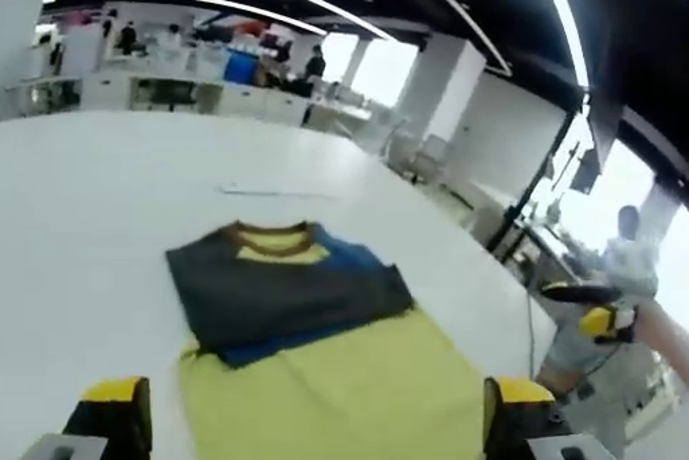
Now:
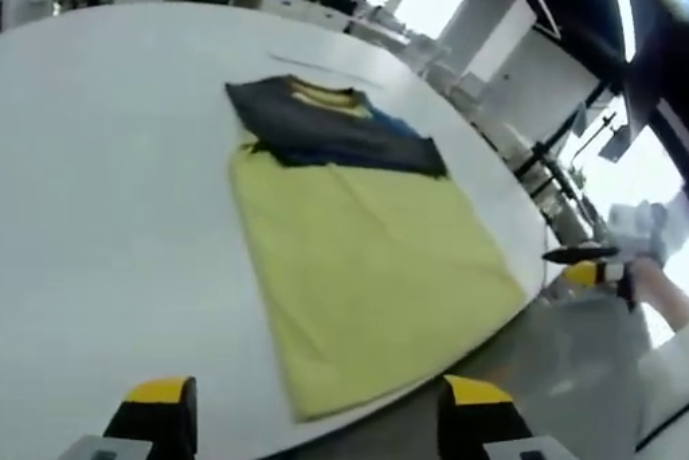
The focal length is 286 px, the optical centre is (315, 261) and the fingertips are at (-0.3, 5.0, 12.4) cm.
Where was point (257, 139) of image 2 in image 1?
[199, 344]
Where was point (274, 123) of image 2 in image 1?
[218, 311]
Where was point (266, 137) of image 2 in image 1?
[209, 338]
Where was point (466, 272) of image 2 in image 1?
[437, 424]
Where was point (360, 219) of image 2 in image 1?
[315, 414]
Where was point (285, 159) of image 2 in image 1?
[231, 360]
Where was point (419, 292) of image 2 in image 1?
out of view
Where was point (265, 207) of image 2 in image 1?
[211, 432]
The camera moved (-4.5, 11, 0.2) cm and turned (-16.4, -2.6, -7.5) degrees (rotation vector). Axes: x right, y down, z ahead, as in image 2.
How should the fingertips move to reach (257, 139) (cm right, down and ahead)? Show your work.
Same point in image 1: (199, 344)
Lens distortion: too large to triangulate
Estimated depth ≈ 26.1 cm
Right of the camera ≈ -5.7 cm
Down from the camera ≈ -12.1 cm
Offset = (right, down, depth) - fingertips = (-5.7, -12.1, 26.1) - (-0.3, 5.0, 12.4) = (-5.4, -17.1, 13.7) cm
Is that point where the fingertips would close? no
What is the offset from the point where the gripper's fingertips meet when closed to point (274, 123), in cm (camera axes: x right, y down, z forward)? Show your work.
Same point in image 1: (218, 311)
Lens distortion: too large to triangulate
Estimated depth ≈ 29.3 cm
Right of the camera ≈ -4.6 cm
Down from the camera ≈ -15.5 cm
Offset = (right, down, depth) - fingertips = (-4.6, -15.5, 29.3) - (-0.3, 5.0, 12.4) = (-4.3, -20.5, 16.9) cm
Is that point where the fingertips would close? no
